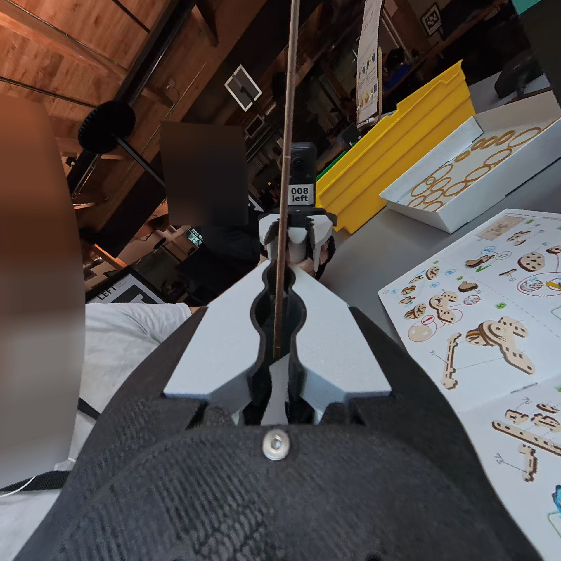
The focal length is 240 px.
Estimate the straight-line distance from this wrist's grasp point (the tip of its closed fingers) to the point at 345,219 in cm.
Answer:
33.5

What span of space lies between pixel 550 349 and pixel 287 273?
0.146m

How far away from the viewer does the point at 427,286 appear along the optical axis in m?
0.221

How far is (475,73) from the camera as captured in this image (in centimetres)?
252.4

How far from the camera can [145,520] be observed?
41mm

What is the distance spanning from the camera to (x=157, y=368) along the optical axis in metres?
0.071

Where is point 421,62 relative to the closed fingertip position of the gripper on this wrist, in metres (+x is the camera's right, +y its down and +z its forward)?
(1.590, -2.433, 2.494)

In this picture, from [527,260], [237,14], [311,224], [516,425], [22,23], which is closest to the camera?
[516,425]

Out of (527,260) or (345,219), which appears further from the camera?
(345,219)

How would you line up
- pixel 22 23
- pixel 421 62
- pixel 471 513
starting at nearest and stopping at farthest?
pixel 471 513, pixel 22 23, pixel 421 62

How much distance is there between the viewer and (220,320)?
0.088 metres

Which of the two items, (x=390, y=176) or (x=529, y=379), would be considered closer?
(x=529, y=379)

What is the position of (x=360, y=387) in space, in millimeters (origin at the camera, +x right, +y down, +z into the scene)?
(22, 30, 65)

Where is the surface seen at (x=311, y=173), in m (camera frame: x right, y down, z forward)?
(0.041, -0.144, 0.317)

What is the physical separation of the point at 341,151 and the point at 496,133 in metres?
1.448

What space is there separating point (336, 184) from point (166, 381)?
0.422 metres

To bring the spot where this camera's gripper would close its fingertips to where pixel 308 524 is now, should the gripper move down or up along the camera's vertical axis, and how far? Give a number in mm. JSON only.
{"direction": "down", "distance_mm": 55}

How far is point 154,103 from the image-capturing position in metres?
4.148

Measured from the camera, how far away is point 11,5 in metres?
1.928

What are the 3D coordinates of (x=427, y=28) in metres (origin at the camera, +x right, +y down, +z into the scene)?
(2.228, -3.828, 3.572)

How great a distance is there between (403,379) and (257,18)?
5595 millimetres

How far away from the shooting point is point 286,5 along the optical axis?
3677mm

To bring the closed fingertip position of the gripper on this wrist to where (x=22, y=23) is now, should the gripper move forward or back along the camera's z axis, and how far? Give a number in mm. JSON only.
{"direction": "forward", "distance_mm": 1746}

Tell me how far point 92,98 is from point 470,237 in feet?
15.591

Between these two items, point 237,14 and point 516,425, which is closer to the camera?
point 516,425

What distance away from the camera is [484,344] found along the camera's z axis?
0.477ft
